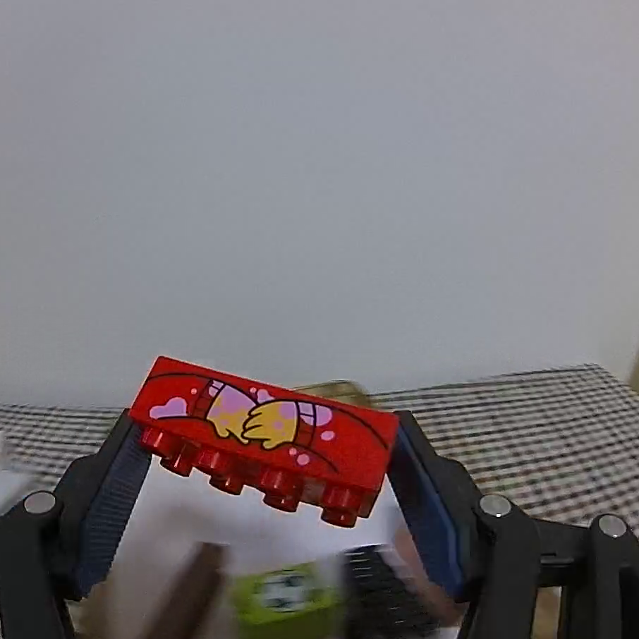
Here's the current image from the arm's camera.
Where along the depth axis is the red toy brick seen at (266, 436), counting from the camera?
I'd say 101 mm.

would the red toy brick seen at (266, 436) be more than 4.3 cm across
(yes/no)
No.

